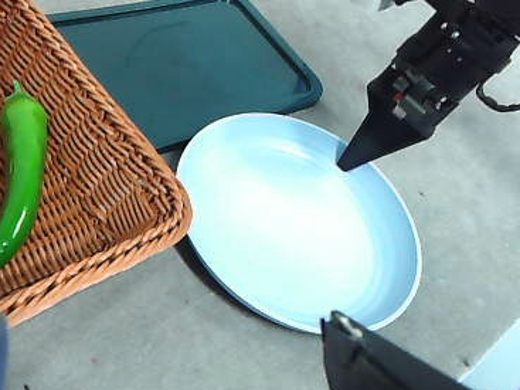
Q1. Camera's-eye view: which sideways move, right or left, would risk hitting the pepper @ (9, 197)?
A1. Left

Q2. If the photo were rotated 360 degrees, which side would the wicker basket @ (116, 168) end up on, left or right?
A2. Left

